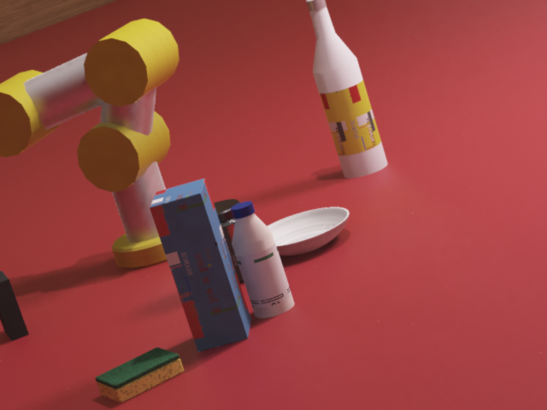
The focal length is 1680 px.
1. Find the depth of the box @ <10, 311>.
247 cm
2. Find the depth of the spot at <144, 172>.
263 cm
3. Find the depth of the bottle @ <260, 263>.
221 cm
4. Find the depth of the spot at <143, 14>.
568 cm
5. Find the depth of the spot at <411, 120>.
305 cm
6. Find the depth of the spot at <79, 102>.
260 cm
7. What's the distance from my viewpoint to the spot at <264, 262>?
221 cm
8. Could you work out the distance between the spot at <411, 120> and the box @ <10, 311>?
91 cm
